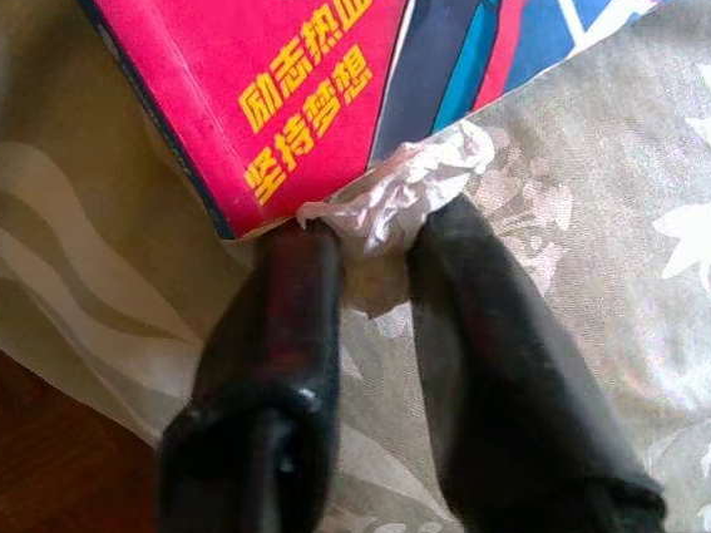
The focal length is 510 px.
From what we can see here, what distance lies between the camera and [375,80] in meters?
0.08

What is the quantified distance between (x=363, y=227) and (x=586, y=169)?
56 millimetres

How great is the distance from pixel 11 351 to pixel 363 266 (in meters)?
0.09

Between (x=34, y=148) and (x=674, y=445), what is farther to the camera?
(x=674, y=445)

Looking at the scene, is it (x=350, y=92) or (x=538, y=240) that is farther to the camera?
(x=538, y=240)

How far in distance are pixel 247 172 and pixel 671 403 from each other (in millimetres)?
116

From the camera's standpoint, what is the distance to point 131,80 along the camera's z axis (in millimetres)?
63

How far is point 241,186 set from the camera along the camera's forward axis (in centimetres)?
7.3

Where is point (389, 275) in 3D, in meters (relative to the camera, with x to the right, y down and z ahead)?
(0.006, 0.002, 0.094)

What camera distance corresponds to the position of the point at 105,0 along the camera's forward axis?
0.06m

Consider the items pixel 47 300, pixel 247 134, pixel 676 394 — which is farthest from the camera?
pixel 676 394

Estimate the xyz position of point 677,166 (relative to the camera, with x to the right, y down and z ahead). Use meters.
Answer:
(0.072, -0.022, 0.113)

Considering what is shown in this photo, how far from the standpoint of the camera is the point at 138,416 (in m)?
0.12

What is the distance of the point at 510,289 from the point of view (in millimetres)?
70

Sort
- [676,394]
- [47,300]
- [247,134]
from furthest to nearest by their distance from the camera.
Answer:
[676,394] → [47,300] → [247,134]

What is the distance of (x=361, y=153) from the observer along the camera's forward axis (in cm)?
8.2

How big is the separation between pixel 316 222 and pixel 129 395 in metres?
0.07

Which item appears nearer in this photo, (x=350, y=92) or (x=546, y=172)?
(x=350, y=92)

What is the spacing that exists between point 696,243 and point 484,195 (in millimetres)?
57

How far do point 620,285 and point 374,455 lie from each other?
0.222 feet

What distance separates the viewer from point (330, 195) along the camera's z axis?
0.09 m

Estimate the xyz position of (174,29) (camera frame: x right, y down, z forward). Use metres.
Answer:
(-0.025, -0.032, 0.067)

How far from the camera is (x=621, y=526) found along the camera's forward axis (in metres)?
0.06
